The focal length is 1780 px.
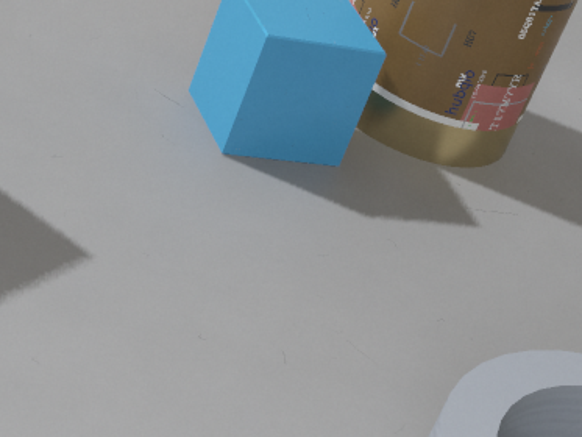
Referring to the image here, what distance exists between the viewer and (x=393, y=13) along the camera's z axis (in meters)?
0.570

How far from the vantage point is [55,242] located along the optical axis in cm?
47.4

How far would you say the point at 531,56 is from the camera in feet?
1.883

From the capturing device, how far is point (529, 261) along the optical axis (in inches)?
21.83

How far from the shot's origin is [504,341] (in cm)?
51.1

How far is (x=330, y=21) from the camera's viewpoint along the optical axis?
545 millimetres
